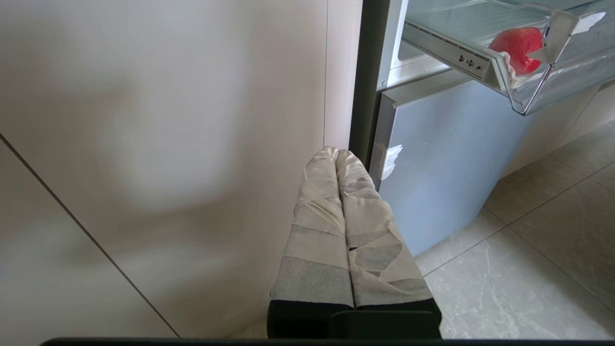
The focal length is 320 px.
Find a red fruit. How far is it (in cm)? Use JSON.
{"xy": [517, 41], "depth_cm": 47.0}
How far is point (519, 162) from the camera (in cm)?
136.2
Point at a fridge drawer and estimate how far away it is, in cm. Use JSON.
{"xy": [575, 60], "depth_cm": 42.9}
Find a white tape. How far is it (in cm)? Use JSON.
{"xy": [389, 152], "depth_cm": 65.2}
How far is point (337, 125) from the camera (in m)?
0.654
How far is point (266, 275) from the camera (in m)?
0.907
